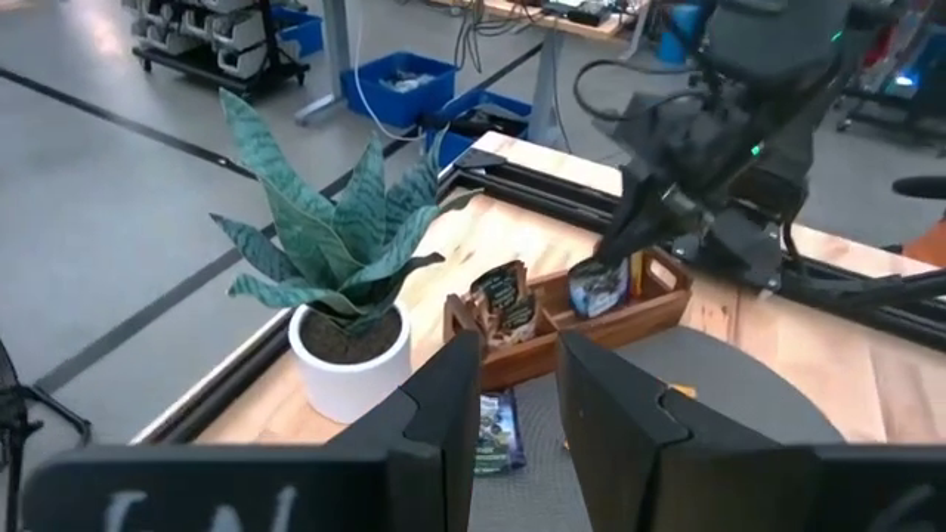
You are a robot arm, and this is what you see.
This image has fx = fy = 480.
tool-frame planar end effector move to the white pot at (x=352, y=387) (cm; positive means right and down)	[-10.6, 15.4]
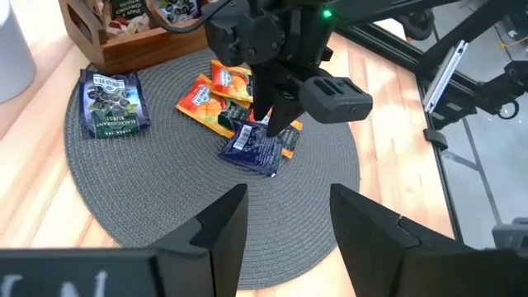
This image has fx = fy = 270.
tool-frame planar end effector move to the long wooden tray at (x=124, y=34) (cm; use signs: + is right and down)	[-15.5, -7.5]
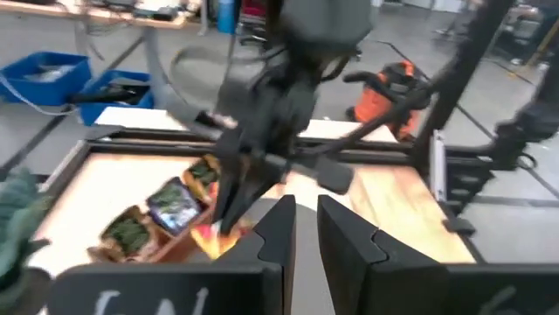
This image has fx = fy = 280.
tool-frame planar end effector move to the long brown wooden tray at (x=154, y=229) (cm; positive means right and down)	[-18.5, 16.4]
